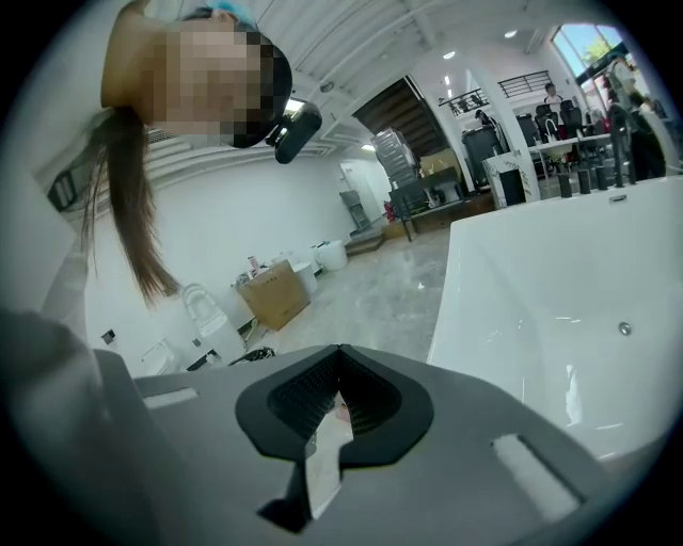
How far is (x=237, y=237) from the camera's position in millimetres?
2151

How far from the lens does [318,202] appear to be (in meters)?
3.34

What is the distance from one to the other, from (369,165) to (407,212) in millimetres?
3725

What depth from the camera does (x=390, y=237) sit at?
10.174 ft

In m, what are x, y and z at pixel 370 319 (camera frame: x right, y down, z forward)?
(0.217, 0.390, 1.184)

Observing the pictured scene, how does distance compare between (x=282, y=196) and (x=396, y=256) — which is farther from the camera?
(x=282, y=196)

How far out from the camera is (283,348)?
131.6cm

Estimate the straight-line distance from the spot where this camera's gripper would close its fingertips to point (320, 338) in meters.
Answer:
1.25

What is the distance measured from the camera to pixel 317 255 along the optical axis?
2.98 m

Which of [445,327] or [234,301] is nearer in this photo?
[445,327]

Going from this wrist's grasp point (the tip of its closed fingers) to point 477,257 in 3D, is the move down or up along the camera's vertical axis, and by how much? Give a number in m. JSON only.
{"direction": "up", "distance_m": 0.078}

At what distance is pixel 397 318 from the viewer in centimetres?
105.6

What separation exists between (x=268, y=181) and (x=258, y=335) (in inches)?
100.05

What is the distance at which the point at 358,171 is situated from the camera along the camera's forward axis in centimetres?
459.0

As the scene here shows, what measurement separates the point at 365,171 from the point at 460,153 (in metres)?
3.55

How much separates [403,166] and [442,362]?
3195 millimetres

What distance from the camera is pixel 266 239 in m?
2.47

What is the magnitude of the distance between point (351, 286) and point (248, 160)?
2679 mm

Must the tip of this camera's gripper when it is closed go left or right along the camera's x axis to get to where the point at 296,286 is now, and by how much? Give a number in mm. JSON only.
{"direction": "left", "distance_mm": 545}

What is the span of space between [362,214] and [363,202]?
0.77 metres

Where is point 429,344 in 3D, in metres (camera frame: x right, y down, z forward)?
(0.460, 0.405, 0.743)

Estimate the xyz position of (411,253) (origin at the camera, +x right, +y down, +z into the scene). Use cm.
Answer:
(90.1, -19.6, 200.2)

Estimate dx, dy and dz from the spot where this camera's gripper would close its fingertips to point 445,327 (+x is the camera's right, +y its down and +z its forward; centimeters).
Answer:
(15.7, 3.4, 9.7)

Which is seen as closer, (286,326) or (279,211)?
(286,326)

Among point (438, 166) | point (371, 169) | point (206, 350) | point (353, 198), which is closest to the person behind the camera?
point (206, 350)

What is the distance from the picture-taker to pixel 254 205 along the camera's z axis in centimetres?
237.1

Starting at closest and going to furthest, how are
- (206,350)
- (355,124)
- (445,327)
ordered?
(445,327) < (206,350) < (355,124)
